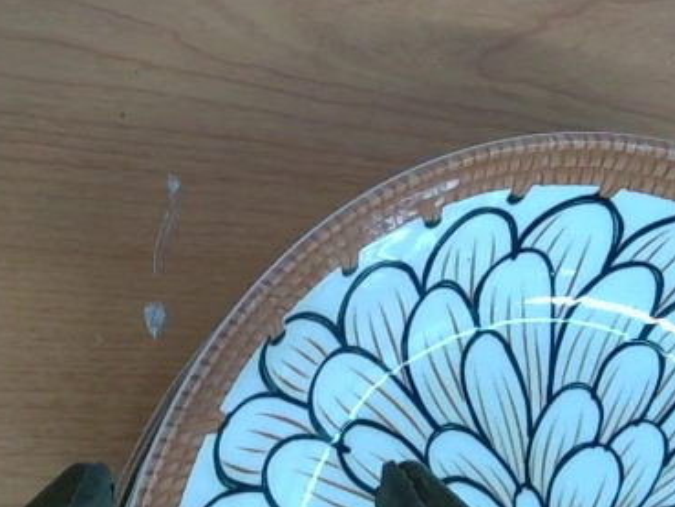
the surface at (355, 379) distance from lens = 16.7cm
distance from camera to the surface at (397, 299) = 16.7cm
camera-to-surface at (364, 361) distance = 16.8cm
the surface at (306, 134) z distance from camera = 19.4cm
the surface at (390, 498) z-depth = 9.3cm
